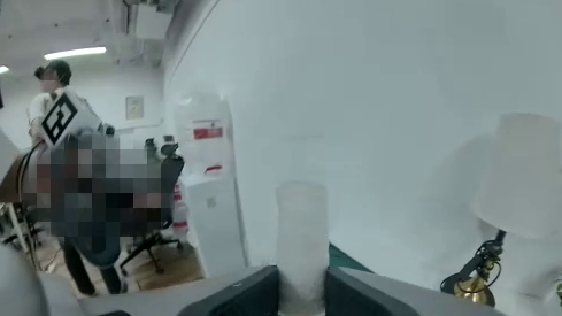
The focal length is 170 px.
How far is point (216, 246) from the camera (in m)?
1.07
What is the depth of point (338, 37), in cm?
44.4
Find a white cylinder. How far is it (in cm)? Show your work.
Pixel: (302, 201)
Opposite edges: (277, 251), (328, 251)
Apparent span = 328 - 277 = 51 px
Actual span: about 3.2 cm
Depth = focal length * actual span / apparent span = 170 * 3.2 / 51 = 10.7 cm
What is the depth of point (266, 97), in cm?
72.2
